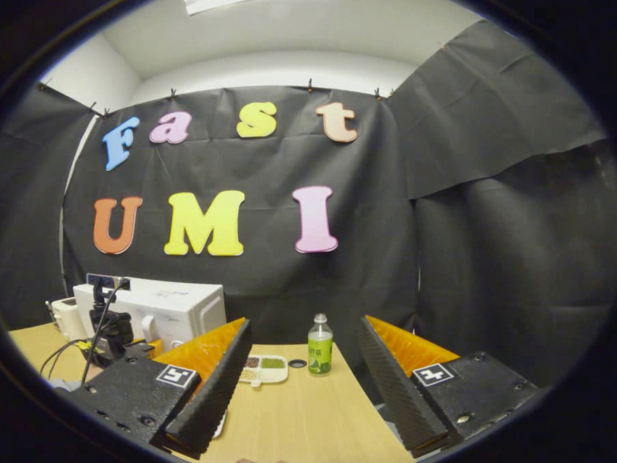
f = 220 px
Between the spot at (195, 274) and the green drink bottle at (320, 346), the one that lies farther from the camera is the spot at (195, 274).
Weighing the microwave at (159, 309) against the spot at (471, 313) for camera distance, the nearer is the microwave at (159, 309).
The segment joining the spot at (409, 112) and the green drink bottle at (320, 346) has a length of 1.08m.
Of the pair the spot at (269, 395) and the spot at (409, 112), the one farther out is the spot at (409, 112).
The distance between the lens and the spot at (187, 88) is 0.82m.
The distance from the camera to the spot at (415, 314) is 0.73m.
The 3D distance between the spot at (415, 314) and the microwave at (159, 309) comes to 0.86m.
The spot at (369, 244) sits 0.79m from the camera.
